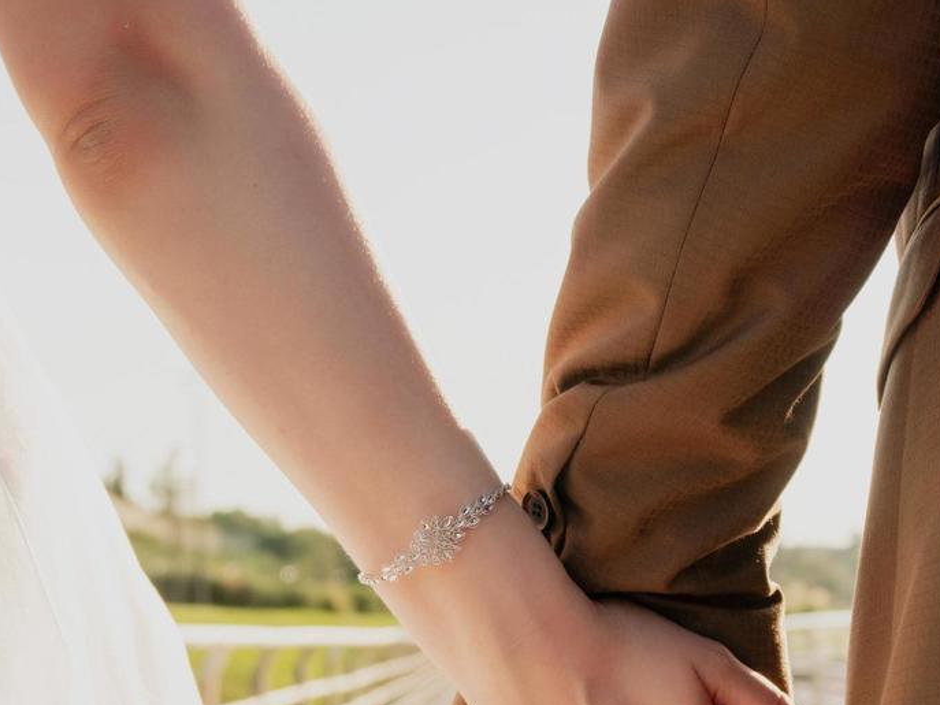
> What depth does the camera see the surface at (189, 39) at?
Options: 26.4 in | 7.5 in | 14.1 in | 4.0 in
26.4 in
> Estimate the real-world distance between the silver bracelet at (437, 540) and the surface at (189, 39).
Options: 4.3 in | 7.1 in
7.1 in
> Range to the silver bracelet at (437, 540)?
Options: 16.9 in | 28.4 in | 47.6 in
28.4 in
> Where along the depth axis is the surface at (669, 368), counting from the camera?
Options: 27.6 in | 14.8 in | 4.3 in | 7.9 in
27.6 in
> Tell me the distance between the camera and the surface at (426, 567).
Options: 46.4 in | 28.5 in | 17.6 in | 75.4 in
28.5 in
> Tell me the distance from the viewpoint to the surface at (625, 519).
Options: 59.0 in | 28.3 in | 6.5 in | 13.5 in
28.3 in
